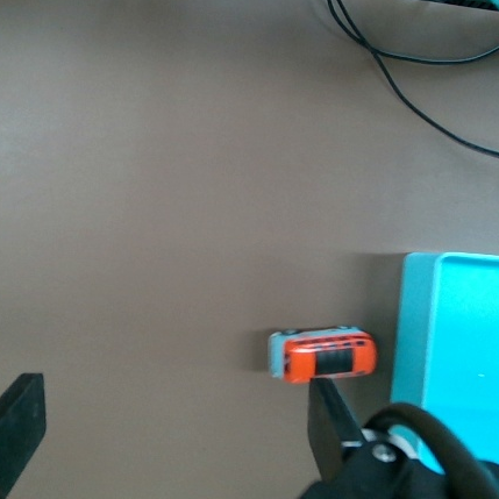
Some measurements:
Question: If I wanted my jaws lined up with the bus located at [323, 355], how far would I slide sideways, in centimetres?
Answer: right 14.0

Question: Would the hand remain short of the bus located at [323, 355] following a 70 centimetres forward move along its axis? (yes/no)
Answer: no

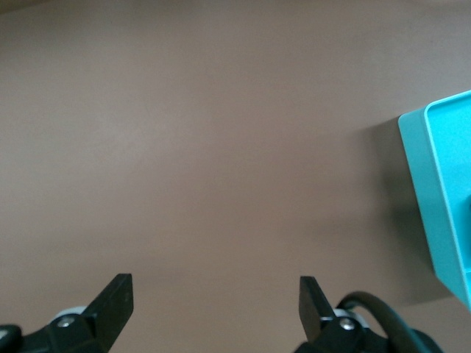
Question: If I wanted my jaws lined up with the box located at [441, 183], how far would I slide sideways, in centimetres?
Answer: right 29.7

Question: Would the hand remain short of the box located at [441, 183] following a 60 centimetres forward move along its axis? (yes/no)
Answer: no

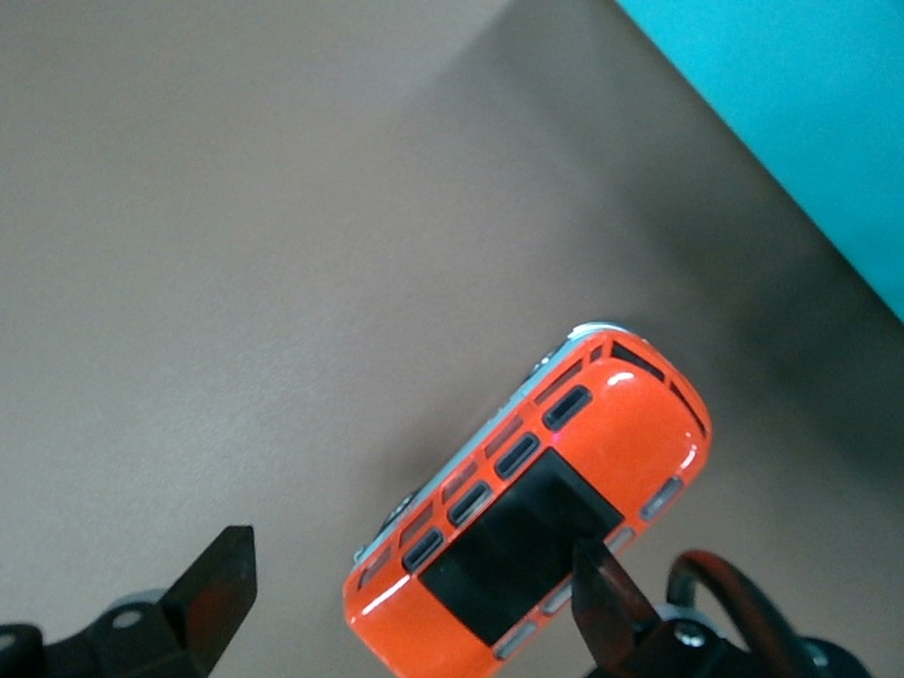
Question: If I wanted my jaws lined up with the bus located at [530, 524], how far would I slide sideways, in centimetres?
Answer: right 3.2

